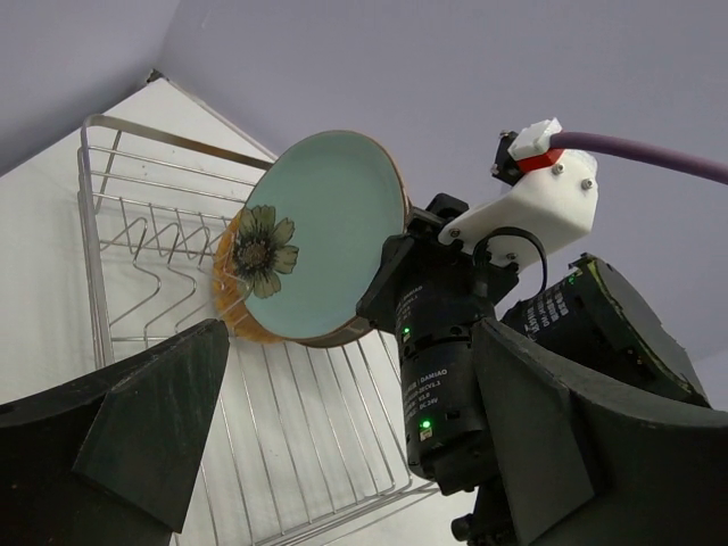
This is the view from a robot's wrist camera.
Find the left/right offset of the teal plate at 323,239 relative to the tips of the gripper. Measure in millimetres. Answer: Roughly 33 mm left for the teal plate at 323,239.
Along the direction of approach, how far does the teal plate at 323,239 lie ahead of the tips, in millimetres? Answer: Around 205 mm forward.
